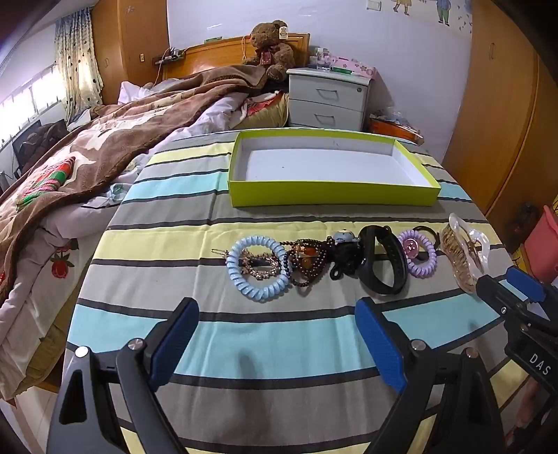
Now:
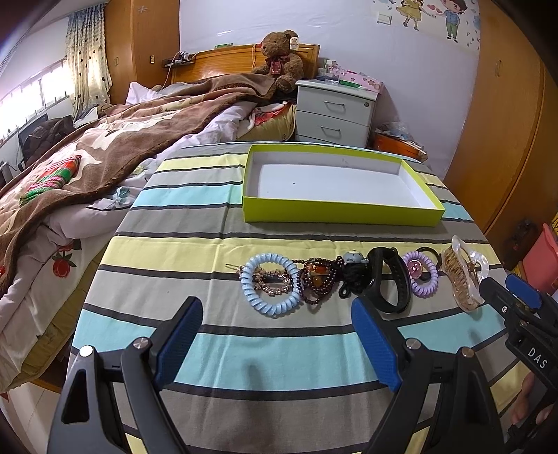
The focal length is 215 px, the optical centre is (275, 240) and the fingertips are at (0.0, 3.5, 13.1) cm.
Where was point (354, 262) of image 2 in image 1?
[345, 242]
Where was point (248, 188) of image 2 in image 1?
[236, 173]
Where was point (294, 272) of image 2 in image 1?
[282, 254]
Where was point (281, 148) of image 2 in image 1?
[270, 134]
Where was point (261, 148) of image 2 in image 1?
[249, 134]
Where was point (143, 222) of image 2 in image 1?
[133, 214]
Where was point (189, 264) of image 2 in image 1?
[178, 252]
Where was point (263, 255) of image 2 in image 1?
[249, 238]
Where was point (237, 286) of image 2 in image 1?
[224, 271]
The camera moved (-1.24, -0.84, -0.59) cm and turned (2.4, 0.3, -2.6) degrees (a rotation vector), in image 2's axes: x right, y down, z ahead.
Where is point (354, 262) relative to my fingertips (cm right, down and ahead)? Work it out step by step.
Match in image 1: (345, 242)
Lens distortion: too large to triangulate
Depth ≈ 18.3 cm
Right of the camera ≈ 7.0 cm
Down from the camera ≈ 2.0 cm
Offset = (right, down, depth) − fingertips = (7.0, 2.0, 18.3) − (0.0, 3.5, 13.1) = (7.0, -1.5, 5.2) cm
Between the fingers? no
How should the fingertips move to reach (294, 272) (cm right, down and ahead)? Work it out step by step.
Match in image 1: (282, 254)
Lens distortion: small
Corrected for the turn = (282, 254) rotated by (-2.4, -0.3, 2.6) degrees = (280, 263)
Disparity in x = 280 − 294 = -14 px
Pixels from centre = 280 − 275 = 5 px
Depth = (focal length × move right − pixels from centre × move ahead) ÷ disparity = (215 × (-1.24) − 5 × (-0.59)) ÷ (-14) = (-266.6 − (-2.95)) ÷ (-14) = -263.65 ÷ (-14) = 18.8 cm
Right of the camera = (x − centre x) × depth ÷ focal length = (294 − 275) × 18.8 ÷ 215 = 1.7 cm
Down from the camera = (y − centre y) × depth ÷ focal length = (272 − 240) × 18.8 ÷ 215 = 2.8 cm
Offset = (right, down, depth) − fingertips = (1.7, 2.8, 18.8) − (0.0, 3.5, 13.1) = (1.7, -0.7, 5.7) cm
Between the fingers? no
